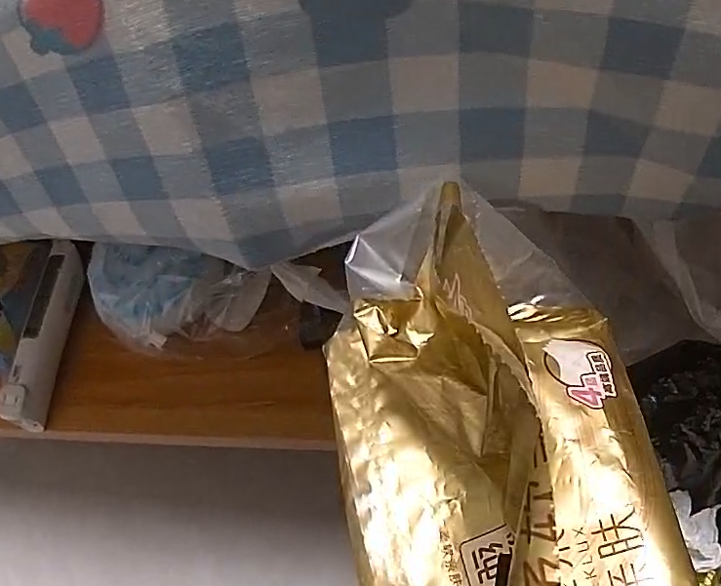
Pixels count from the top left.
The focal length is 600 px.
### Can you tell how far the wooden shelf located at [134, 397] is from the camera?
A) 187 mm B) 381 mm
B)

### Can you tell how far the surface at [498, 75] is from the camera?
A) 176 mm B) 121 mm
B)

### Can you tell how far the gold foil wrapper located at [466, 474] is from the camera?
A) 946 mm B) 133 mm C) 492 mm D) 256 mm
B)

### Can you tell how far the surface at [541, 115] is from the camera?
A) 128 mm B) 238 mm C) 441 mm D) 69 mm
A)

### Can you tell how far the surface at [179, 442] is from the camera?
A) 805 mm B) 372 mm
B)

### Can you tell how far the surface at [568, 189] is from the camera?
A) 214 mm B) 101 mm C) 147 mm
C)

